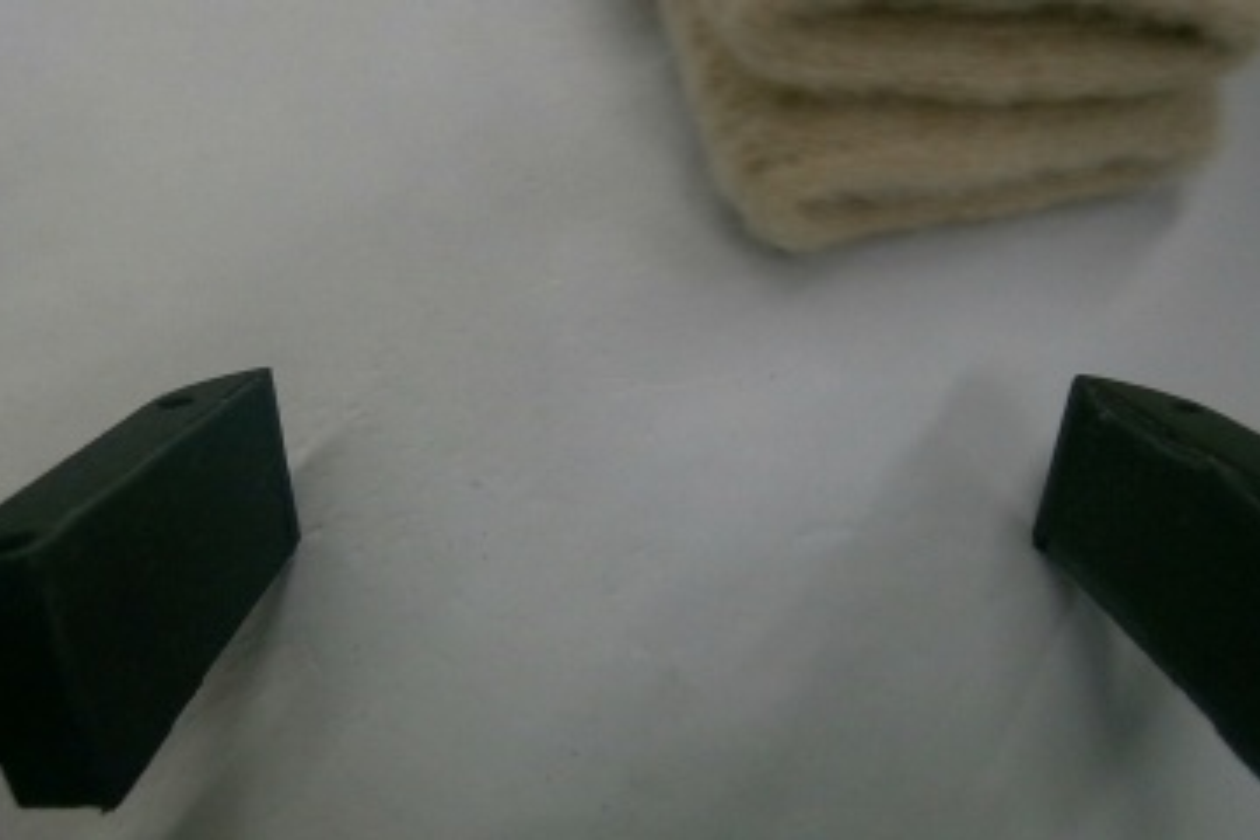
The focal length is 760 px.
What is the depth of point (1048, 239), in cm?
11.6
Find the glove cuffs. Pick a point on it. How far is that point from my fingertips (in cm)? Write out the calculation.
Where the fingertips would meet: at (684, 433), depth ≈ 11.2 cm
Glove cuffs: at (957, 141), depth ≈ 10.5 cm
Forward = object depth - fingertip depth = 10.5 - 11.2 = -0.7 cm
Right of the fingertips ≈ 3.8 cm
Down from the fingertips ≈ -4.1 cm
Distance = √(forward² + right² + down²) = √((-0.7)² + 3.8² + (-4.1)²) = 5.6 cm
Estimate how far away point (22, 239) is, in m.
0.112
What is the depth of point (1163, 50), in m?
0.102
